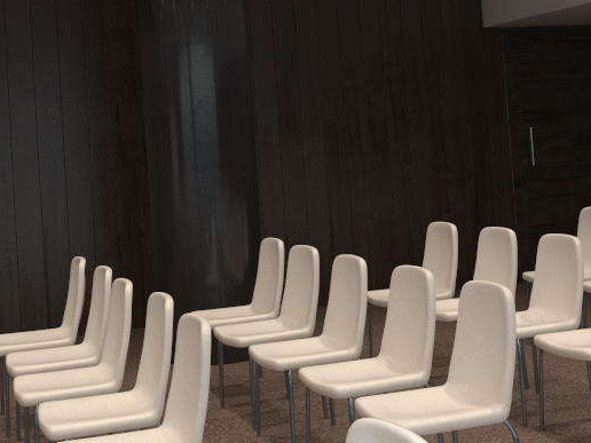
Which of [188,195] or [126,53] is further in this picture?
[126,53]

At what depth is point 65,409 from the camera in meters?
4.17

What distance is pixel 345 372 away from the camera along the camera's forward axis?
15.0ft

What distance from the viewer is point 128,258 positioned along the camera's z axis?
8488 mm

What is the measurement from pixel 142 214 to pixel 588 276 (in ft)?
11.9

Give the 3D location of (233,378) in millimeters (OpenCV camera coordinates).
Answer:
(-406, 993, 6589)

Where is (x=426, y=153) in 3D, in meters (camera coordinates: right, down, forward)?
(1.22, -0.64, 9.49)

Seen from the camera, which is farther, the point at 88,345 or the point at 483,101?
the point at 483,101

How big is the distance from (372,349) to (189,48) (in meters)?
2.46

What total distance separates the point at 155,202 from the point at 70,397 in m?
2.78

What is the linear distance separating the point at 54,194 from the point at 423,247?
136 inches

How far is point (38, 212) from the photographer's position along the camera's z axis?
8.18 m

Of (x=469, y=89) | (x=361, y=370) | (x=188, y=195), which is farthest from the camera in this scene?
(x=469, y=89)

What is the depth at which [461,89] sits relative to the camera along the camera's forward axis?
960 centimetres

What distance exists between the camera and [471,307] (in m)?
4.13

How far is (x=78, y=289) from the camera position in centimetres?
564

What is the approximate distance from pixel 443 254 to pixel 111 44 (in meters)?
3.44

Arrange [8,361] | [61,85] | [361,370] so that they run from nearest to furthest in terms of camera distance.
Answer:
[361,370] → [8,361] → [61,85]

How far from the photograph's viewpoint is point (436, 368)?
21.6 ft

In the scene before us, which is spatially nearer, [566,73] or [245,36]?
[245,36]

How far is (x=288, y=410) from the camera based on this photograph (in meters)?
5.76

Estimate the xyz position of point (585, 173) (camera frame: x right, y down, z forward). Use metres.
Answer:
(2.88, -0.50, 10.22)

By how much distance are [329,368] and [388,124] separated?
5.00 metres
